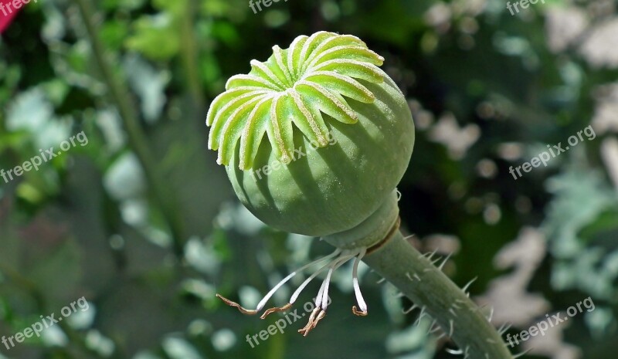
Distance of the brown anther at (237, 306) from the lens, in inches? 7 inches.
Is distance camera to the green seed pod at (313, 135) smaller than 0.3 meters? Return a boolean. True
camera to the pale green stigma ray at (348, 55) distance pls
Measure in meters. 0.17 meters.
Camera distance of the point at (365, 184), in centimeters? 16 centimeters.
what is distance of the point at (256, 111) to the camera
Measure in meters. 0.16 meters.
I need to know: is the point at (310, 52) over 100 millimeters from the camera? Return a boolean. True
